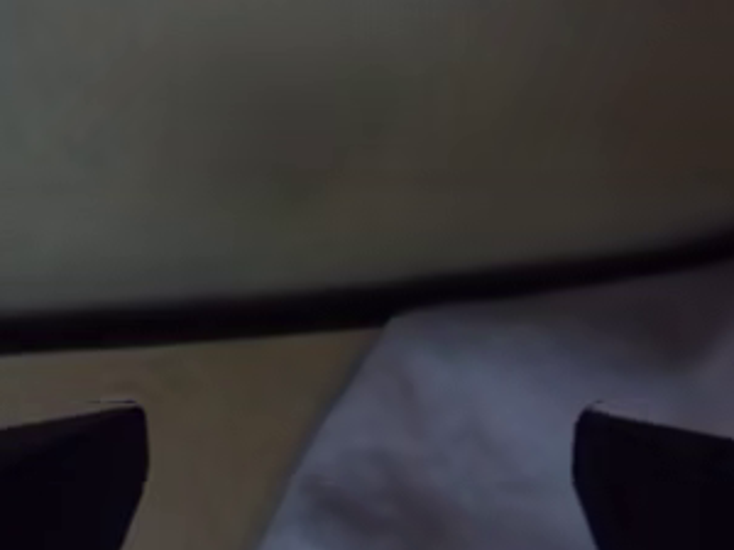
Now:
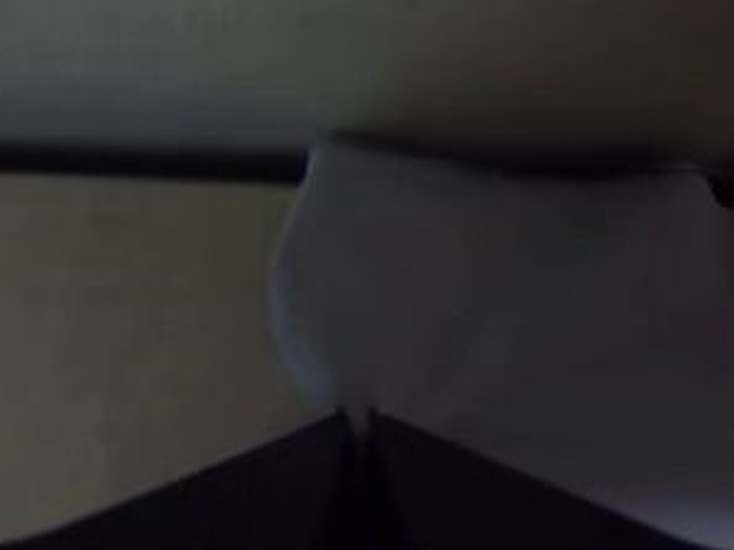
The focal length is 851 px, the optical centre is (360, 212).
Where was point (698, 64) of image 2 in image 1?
[443, 169]
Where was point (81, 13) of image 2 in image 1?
out of view
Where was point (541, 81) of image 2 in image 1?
[268, 216]
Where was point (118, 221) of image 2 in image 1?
out of view
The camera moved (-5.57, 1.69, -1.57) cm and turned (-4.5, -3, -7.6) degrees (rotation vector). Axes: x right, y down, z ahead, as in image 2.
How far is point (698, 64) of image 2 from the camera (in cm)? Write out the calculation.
Match in image 1: (443, 169)
Lens distortion: too large to triangulate
Depth by eye ~ 20.2 cm
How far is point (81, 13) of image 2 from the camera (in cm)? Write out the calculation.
Match in image 1: out of view, so can't triangulate
Depth by eye ~ 18.6 cm
